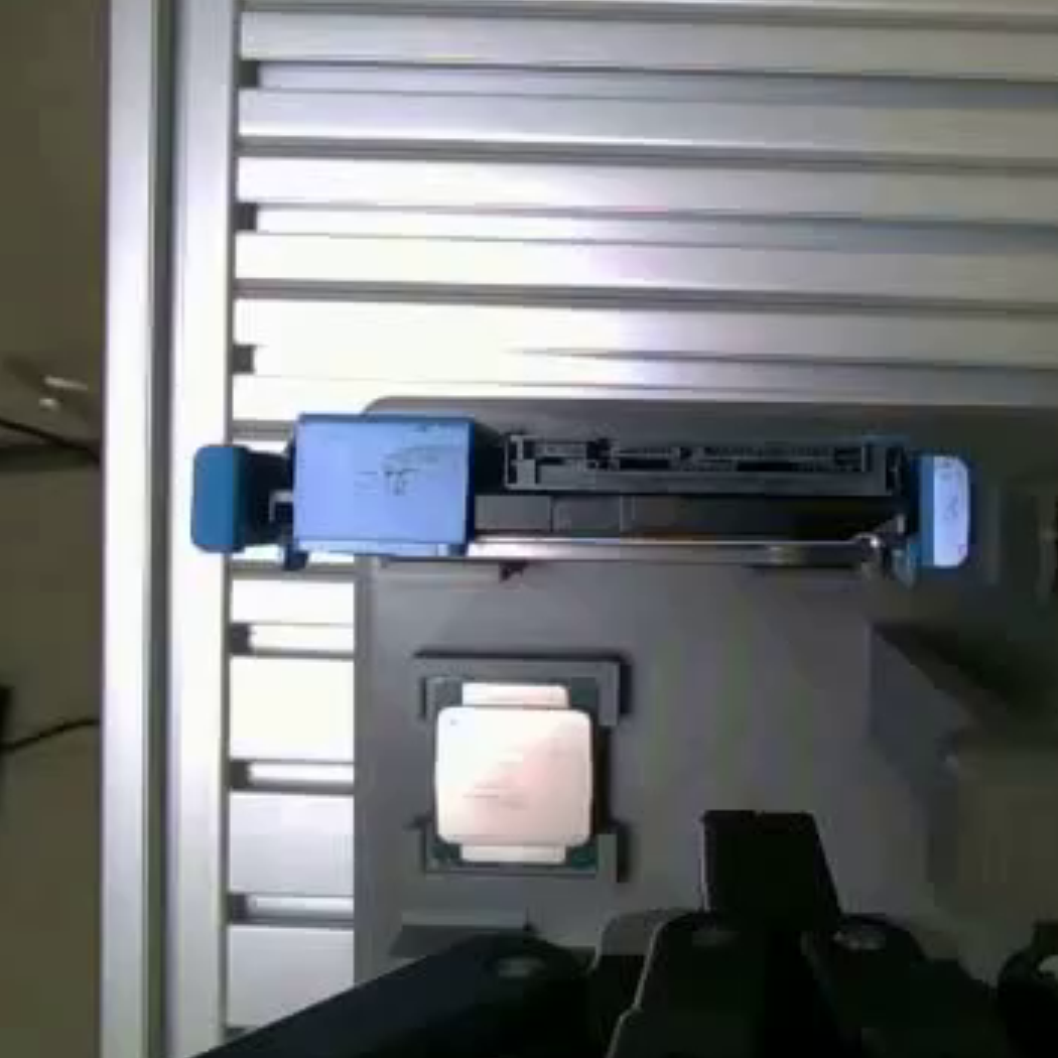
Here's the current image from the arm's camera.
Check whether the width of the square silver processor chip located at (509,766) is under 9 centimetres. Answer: yes
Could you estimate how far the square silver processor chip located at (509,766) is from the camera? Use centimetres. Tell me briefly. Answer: The depth of the square silver processor chip located at (509,766) is 31.9 centimetres.
